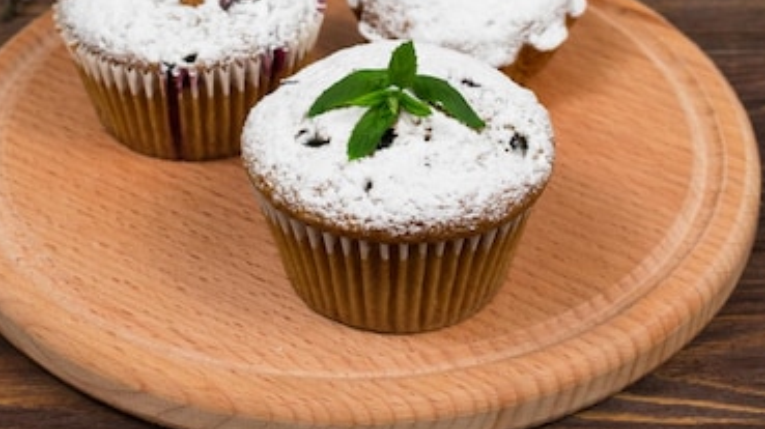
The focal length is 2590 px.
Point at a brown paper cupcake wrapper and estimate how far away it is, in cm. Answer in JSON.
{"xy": [392, 274], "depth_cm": 60.6}
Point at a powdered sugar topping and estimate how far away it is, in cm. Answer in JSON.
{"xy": [415, 154], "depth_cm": 60.9}
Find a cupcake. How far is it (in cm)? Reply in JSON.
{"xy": [399, 183], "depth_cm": 60.4}
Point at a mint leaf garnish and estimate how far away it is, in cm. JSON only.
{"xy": [392, 100], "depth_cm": 61.4}
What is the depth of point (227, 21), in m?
0.678
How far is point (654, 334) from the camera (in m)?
0.605
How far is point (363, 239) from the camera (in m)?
0.601
